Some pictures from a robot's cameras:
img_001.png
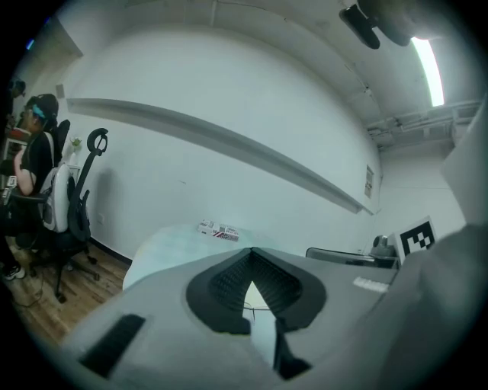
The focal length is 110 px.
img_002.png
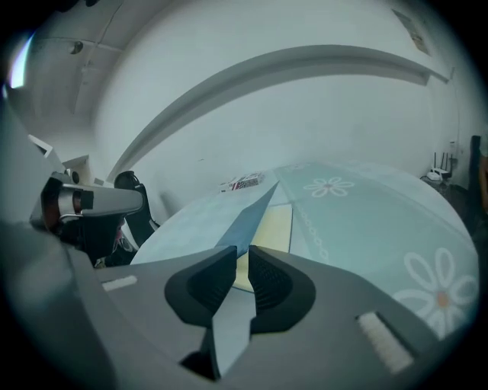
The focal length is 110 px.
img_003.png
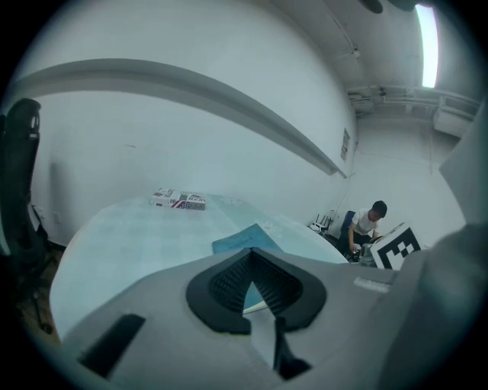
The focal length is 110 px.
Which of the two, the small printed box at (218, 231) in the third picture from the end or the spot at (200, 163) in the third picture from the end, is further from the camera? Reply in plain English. That's the spot at (200, 163) in the third picture from the end.
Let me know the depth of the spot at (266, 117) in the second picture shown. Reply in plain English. 724 mm.
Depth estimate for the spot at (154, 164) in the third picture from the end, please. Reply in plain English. Approximately 812 mm.
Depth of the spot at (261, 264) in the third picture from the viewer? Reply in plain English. Its depth is about 91 mm.
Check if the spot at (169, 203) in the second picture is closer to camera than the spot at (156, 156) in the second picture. Nope
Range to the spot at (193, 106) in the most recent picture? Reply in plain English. Somewhere near 639 mm.
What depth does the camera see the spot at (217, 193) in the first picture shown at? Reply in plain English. 965 mm or so.
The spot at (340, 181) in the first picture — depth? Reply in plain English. 1207 mm or so.
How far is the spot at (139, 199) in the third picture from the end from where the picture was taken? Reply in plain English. Estimated at 777 mm.
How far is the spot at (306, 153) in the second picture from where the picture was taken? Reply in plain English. Roughly 743 mm.
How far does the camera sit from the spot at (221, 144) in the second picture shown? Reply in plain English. It's about 869 mm away.
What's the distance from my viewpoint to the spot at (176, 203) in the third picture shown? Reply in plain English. 474 mm from the camera.
